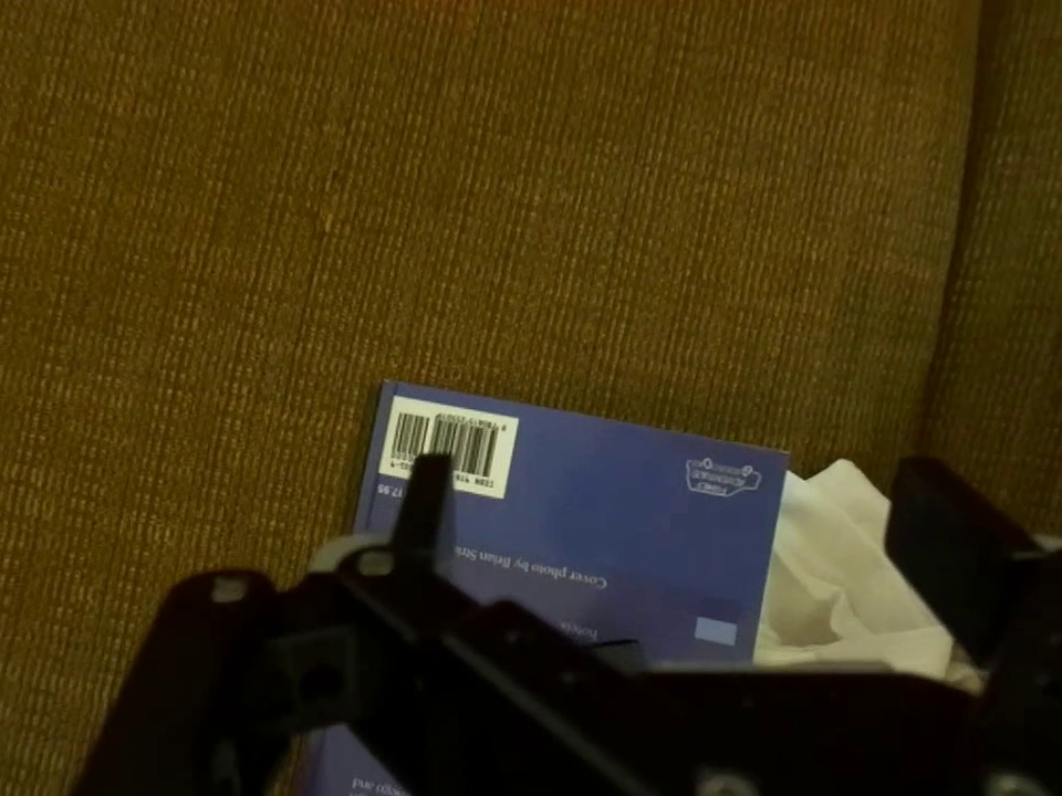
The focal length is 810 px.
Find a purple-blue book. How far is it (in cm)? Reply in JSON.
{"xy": [616, 512], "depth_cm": 29.2}
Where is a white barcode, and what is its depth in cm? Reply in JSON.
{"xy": [429, 427], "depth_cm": 30.9}
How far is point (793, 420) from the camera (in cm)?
32.8
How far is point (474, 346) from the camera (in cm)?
32.2
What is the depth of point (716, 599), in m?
0.284
